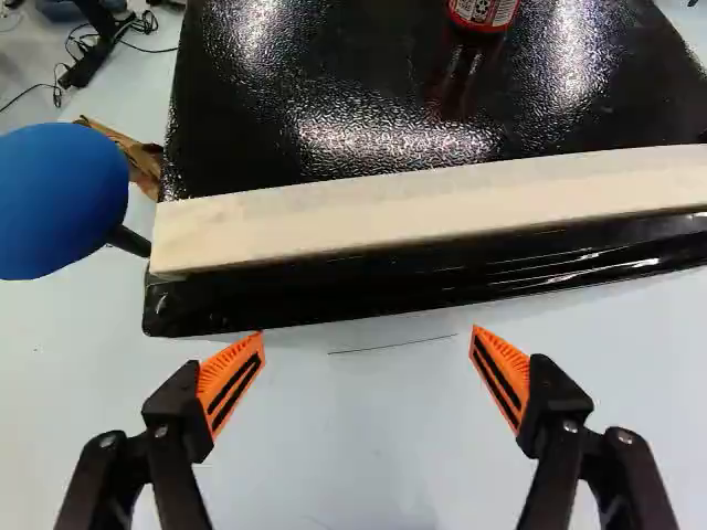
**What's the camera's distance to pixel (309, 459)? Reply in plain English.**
Approximately 0.798 metres.

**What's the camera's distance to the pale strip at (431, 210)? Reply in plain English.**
Approximately 0.173 metres.

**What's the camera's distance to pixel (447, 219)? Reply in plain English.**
Approximately 0.171 metres.

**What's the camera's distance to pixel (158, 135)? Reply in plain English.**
Approximately 1.192 metres.

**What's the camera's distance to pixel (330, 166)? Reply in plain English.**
Approximately 0.187 metres.

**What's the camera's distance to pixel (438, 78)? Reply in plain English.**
Approximately 0.214 metres.

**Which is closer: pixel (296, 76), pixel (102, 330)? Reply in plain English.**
Looks like pixel (296, 76).

